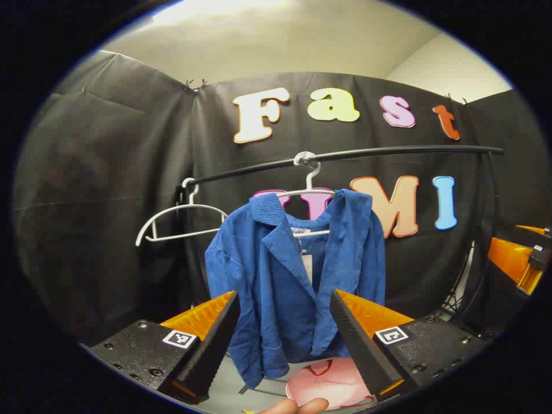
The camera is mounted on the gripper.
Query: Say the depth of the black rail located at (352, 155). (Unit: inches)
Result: 12.7 inches.
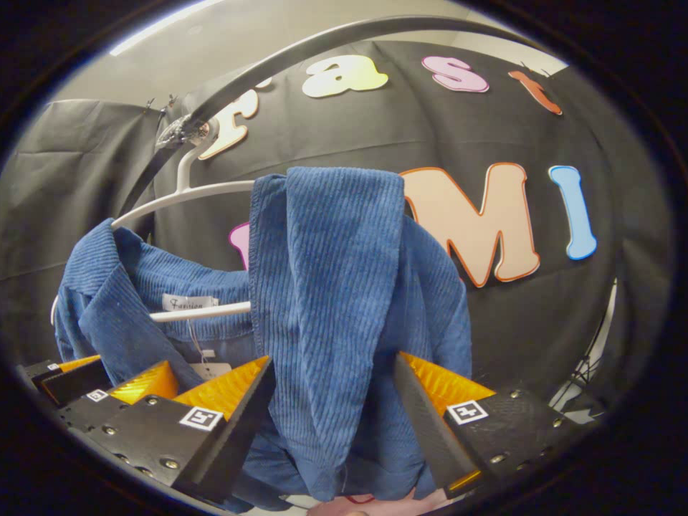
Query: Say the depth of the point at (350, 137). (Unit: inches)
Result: 17.6 inches.
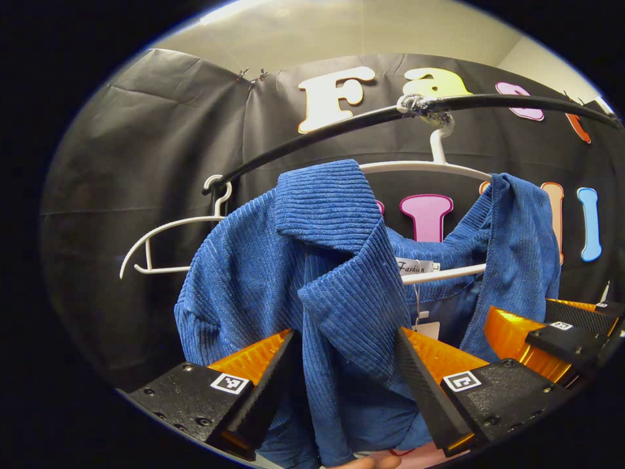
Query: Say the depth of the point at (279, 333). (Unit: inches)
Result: 4.5 inches.
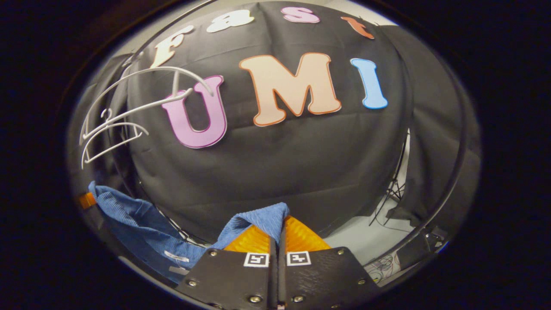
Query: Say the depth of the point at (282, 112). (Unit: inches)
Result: 18.2 inches.
